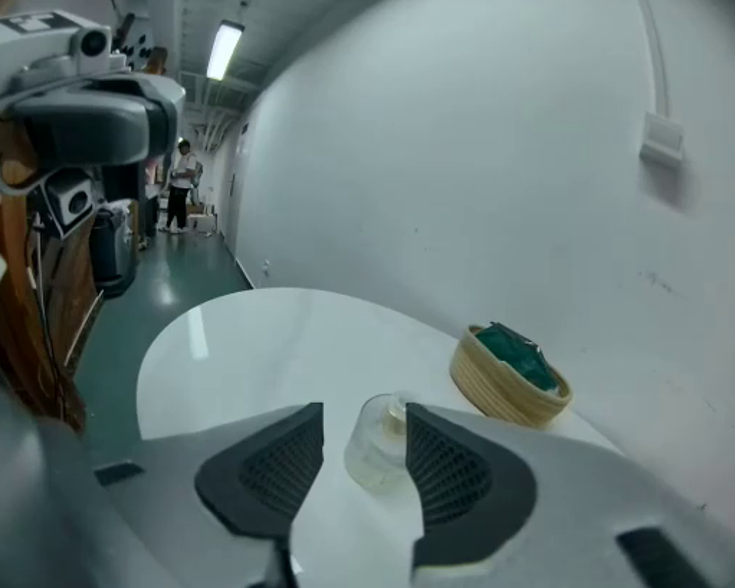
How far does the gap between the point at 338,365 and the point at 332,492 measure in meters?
0.198

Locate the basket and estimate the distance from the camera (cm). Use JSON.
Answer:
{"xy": [511, 375], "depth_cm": 28.5}

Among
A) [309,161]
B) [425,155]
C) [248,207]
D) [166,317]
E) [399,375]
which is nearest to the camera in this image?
[399,375]

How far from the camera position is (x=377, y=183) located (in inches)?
29.70

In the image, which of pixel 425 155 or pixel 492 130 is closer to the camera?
pixel 492 130

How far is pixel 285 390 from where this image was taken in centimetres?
26.7

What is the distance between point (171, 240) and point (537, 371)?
4401 millimetres

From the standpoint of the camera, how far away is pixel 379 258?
0.769 meters

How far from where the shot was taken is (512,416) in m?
0.283

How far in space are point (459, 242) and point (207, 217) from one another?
4.629 meters

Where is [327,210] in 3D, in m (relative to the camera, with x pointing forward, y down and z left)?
(1.000, -0.404, 0.193)

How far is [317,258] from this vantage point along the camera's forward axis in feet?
3.529

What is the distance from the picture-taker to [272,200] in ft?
5.106

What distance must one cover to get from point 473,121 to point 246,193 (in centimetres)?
249.0

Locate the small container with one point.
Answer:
(374, 443)

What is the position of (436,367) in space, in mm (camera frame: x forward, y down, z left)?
(417, 149, -141)

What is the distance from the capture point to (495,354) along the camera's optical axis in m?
0.344

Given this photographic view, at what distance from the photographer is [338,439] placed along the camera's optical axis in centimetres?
22.2

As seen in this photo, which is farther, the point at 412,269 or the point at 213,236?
the point at 213,236
